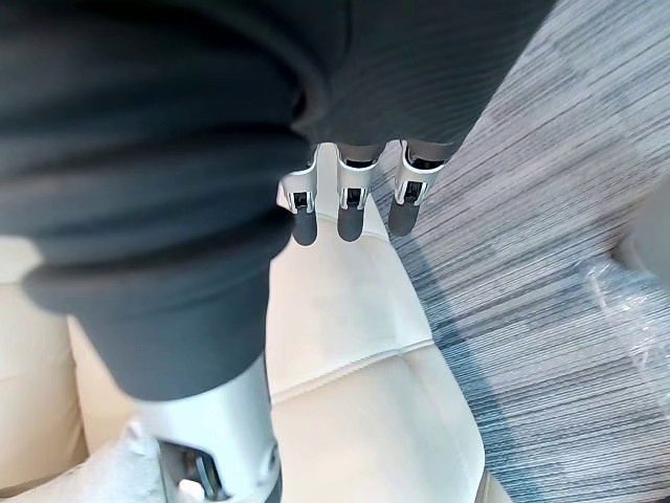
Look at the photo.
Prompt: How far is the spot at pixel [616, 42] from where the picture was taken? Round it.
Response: 46 centimetres

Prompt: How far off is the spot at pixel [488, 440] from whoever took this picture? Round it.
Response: 55 centimetres

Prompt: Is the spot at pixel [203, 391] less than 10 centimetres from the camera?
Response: yes

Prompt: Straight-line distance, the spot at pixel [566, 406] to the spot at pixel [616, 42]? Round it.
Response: 56 centimetres

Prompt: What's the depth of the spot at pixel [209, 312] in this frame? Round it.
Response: 6 centimetres

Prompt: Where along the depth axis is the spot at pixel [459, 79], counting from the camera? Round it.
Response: 7 centimetres

